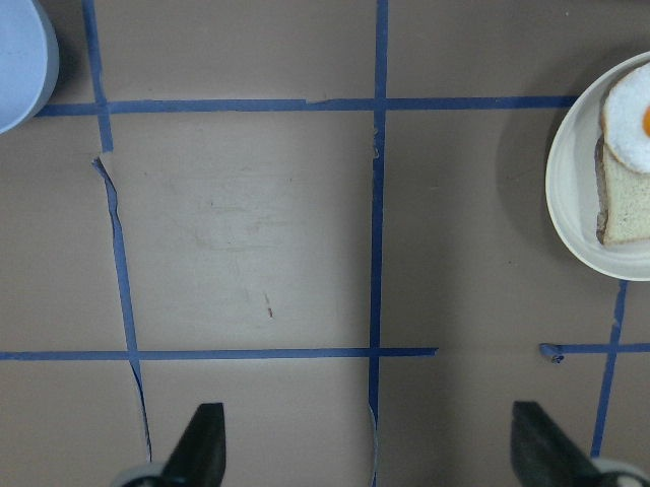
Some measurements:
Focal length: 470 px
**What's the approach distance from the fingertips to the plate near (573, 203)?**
0.271m

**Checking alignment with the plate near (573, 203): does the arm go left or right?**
Right

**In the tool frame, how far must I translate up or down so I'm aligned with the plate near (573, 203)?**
Up by 0.065m

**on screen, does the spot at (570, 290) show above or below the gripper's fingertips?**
Above

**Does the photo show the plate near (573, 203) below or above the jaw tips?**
Above

